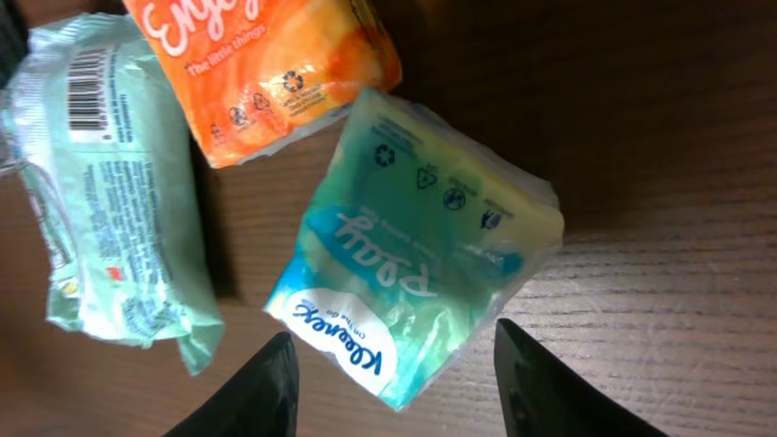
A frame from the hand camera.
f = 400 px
To point right at the teal packet at (95, 134), I need to shift 85 mm left and 46 mm up.
Counting only the direction the gripper points, the teal packet at (95, 134) is ahead of the jaw tips by 41 mm.
